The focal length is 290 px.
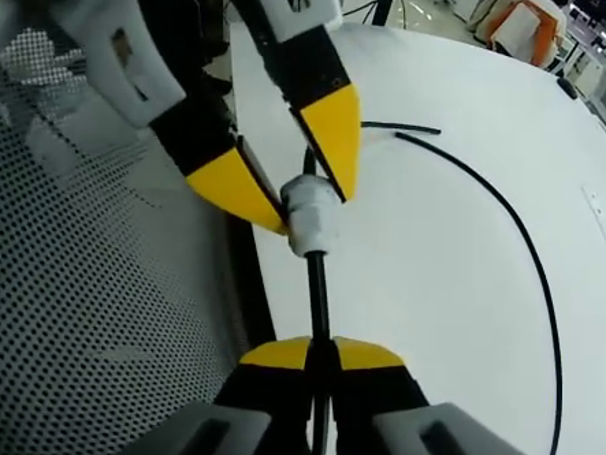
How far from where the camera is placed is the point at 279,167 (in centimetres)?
27.4

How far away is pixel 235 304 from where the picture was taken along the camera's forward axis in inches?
8.85

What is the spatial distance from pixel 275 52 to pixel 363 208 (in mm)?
200

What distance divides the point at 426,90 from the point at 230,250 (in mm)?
364

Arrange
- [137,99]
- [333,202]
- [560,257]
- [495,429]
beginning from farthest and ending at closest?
[560,257] > [495,429] > [333,202] > [137,99]

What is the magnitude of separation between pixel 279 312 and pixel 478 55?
716 mm

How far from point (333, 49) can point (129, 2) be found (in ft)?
0.223

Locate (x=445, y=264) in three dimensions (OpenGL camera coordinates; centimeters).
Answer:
(13.2, -3.6, -24.5)

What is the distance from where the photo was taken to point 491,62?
51.3cm

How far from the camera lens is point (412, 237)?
255mm

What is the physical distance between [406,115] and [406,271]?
8.47 inches

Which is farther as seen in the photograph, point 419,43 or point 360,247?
point 419,43

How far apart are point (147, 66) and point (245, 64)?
0.334 metres

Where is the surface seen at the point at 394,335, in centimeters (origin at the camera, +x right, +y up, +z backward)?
(7.2, -8.7, -21.2)

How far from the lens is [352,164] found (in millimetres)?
104

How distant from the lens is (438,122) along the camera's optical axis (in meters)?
0.344

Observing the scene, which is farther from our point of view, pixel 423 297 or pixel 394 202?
pixel 394 202

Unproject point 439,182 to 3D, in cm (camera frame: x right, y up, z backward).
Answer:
(15.1, 4.9, -29.2)

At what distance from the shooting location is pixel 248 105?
31.0cm

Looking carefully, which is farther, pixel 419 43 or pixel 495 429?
pixel 419 43

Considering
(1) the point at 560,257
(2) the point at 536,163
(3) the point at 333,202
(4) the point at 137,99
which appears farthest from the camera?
(2) the point at 536,163

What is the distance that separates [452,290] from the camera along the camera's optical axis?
0.767 ft

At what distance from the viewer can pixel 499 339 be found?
213 mm
